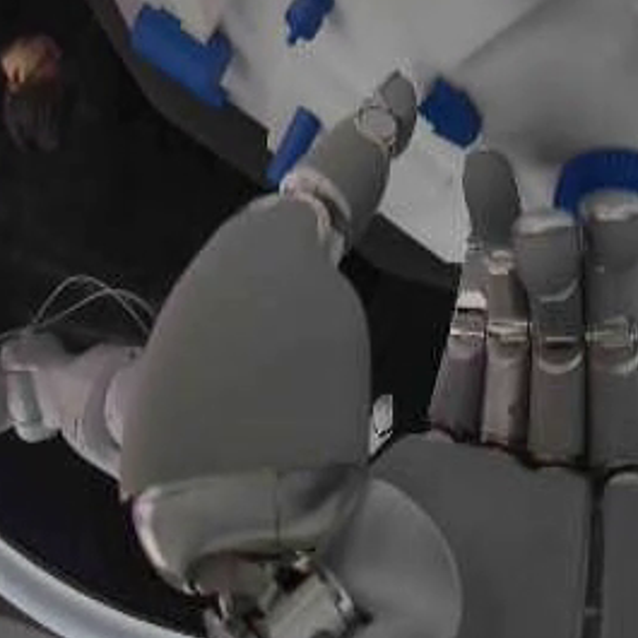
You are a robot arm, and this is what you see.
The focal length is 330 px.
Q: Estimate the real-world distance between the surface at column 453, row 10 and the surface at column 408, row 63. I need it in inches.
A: 1.6
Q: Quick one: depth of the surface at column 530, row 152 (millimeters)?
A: 108
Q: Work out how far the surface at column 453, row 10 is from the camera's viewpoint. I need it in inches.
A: 2.7
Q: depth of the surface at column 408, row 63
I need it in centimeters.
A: 10.9
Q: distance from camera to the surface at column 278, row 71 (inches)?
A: 6.9
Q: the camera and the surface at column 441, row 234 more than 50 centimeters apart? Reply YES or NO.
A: NO.
